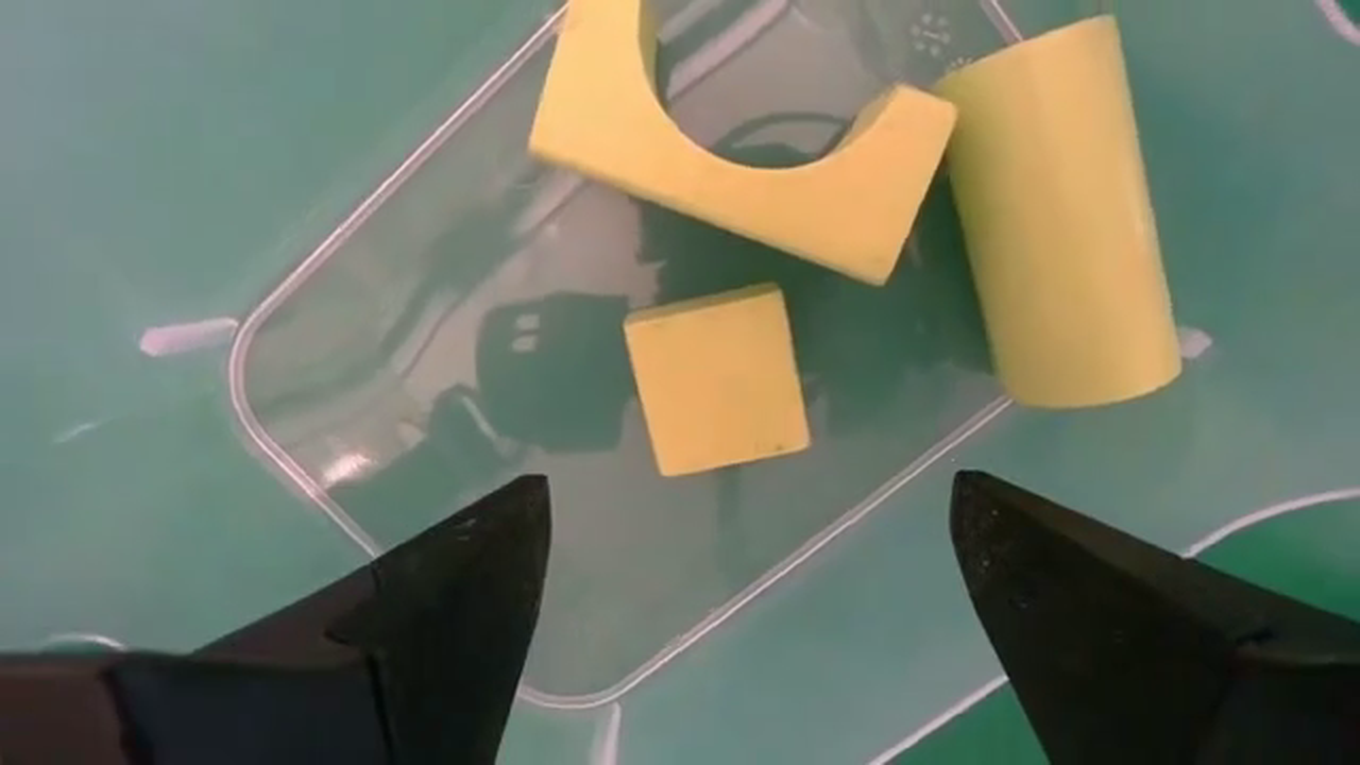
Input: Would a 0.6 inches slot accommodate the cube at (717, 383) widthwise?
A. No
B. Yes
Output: A
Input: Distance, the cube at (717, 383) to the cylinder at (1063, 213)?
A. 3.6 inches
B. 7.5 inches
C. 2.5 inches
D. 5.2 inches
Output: C
